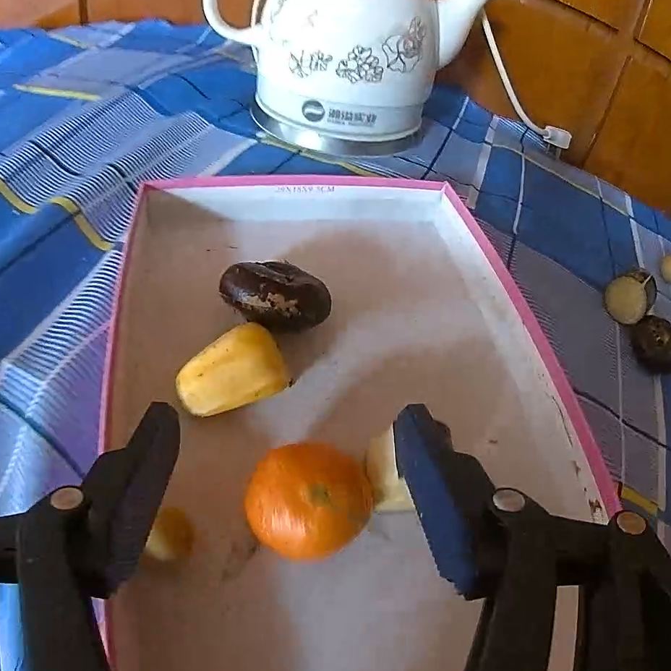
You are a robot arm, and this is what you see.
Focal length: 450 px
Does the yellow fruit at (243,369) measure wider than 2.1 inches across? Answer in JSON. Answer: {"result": false}
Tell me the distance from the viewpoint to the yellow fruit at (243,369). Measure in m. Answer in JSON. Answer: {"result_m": 0.162}
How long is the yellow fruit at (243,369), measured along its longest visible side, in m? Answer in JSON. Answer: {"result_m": 0.042}
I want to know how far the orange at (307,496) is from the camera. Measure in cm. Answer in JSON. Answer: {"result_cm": 12.5}
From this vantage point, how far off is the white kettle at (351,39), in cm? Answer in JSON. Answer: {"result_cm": 27.0}
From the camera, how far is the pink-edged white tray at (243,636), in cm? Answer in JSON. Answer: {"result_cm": 11.8}
